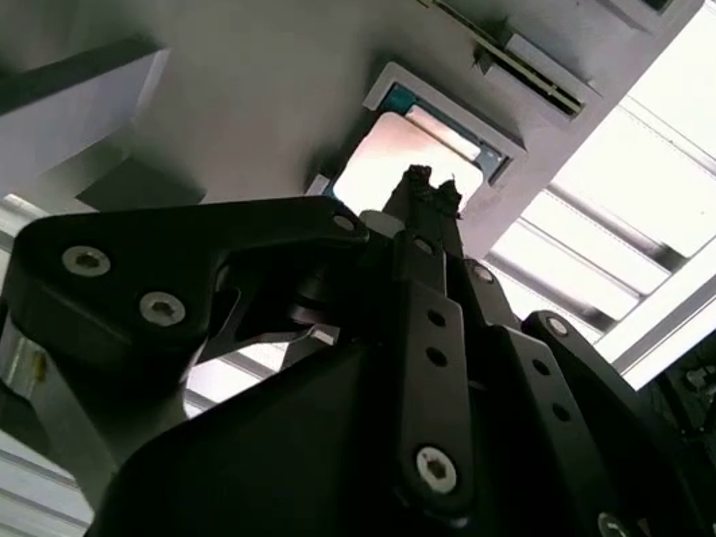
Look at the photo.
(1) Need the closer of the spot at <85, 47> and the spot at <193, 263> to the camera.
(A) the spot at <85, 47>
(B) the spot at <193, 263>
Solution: (B)
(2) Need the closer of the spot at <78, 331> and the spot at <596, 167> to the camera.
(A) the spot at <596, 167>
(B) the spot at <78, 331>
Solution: (B)
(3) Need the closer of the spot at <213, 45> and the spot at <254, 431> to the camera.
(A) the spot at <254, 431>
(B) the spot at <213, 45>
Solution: (A)
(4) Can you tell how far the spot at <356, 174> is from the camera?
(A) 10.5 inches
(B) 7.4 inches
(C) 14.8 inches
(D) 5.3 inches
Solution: (B)
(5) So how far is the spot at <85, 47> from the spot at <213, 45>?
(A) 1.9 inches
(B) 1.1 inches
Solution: (A)
